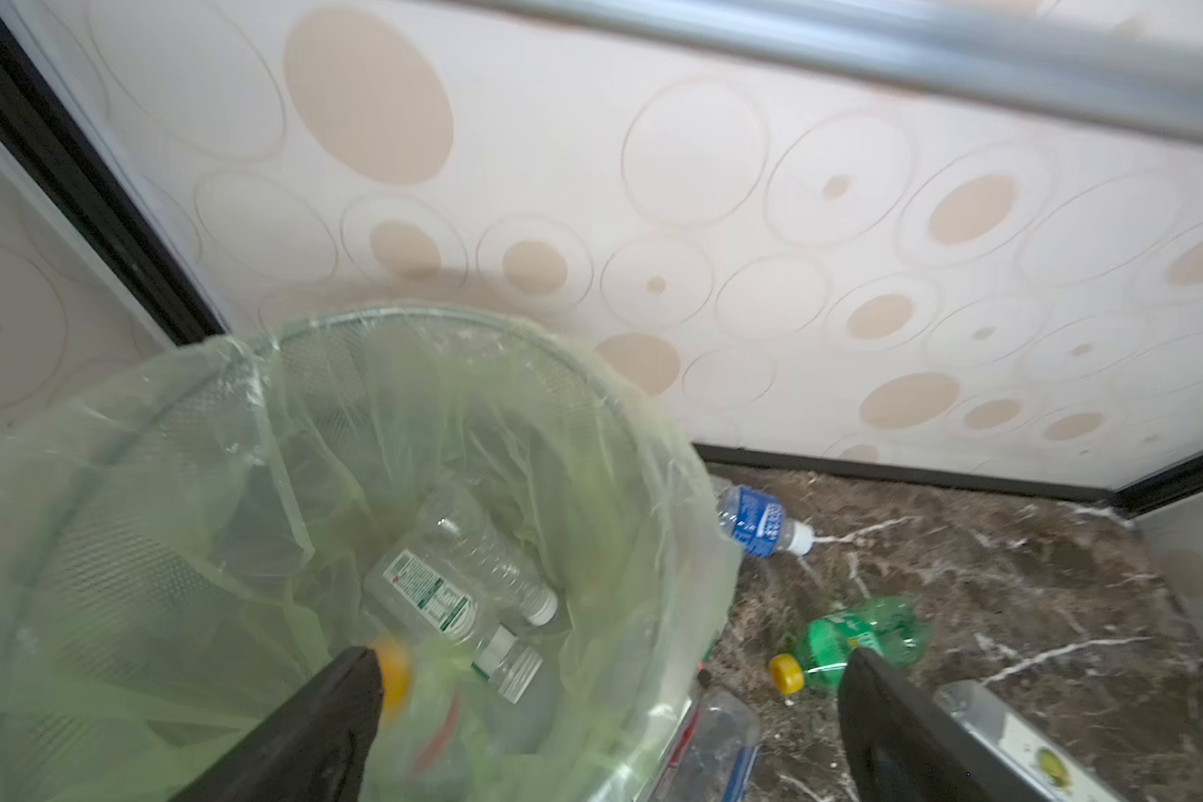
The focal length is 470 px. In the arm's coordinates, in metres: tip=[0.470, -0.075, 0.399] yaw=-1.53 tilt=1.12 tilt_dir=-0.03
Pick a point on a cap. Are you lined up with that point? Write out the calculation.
Cap: pixel (787, 672)
Going straight down, the gripper lands at: (533, 765)
Gap right in the picture ≈ 0.224 m
Gap up in the picture ≈ 0.063 m
Picture right, in the arm's axes = (cos(yaw), sin(yaw)) = (cos(-1.53), sin(-1.53)) = (0.041, -0.999)
Picture up, in the arm's axes = (-sin(yaw), cos(yaw)) = (0.999, 0.041)
Move = gap right × picture right + gap up × picture up = 0.224 × (0.041, -0.999) + 0.063 × (0.999, 0.041) = (0.072, -0.221) m
New position = tip + move = (0.470, -0.075) + (0.072, -0.221) = (0.542, -0.296) m
Distance to move = √(0.072² + (-0.221)²) = 0.232 m
Lined up (within 0.02 m)? 0.232 ≥ 0.02, so no
